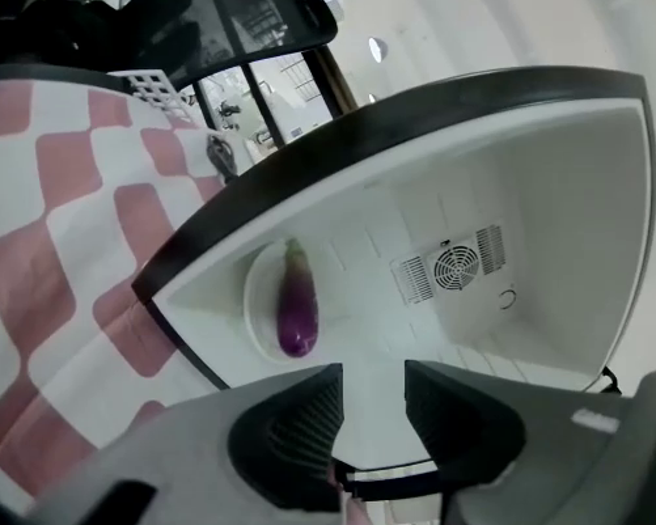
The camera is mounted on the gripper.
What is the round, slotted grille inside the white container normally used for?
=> It is normally used to let air pass through while covering the opening.
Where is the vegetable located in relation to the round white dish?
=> The vegetable is resting on the round white dish.
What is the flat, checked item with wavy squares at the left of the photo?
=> A checked cloth
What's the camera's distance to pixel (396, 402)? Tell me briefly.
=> The camera is separated from pixel (396, 402) by 13 inches.
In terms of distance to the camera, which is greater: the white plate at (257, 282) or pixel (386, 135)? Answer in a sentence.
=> Ranking the white plate at (257, 282) and pixel (386, 135) by depth, the farther comes out as the white plate at (257, 282).
